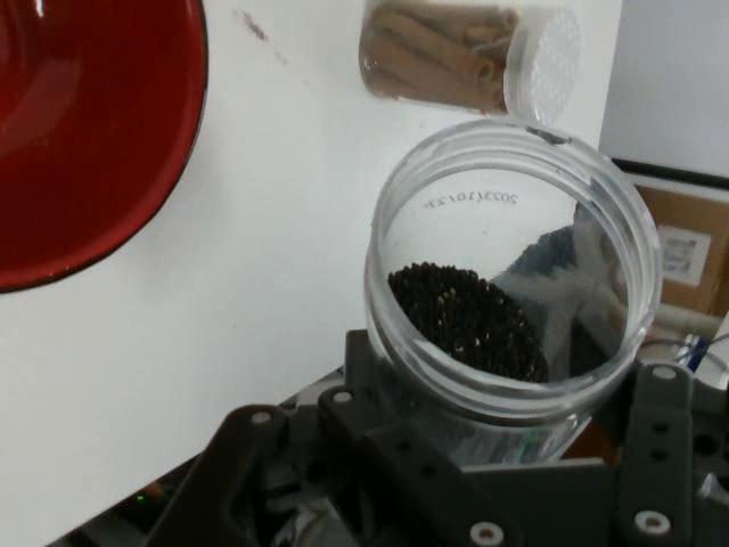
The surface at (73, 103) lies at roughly 0.27 m from the camera.
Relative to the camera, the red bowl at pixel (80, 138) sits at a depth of 0.27 m.
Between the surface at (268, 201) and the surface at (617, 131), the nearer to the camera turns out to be the surface at (268, 201).
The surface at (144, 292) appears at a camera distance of 0.35 m.
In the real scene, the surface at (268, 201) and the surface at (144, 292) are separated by 0.09 m, point to point.
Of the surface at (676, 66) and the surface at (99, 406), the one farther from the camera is the surface at (676, 66).
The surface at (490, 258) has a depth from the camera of 0.20 m.
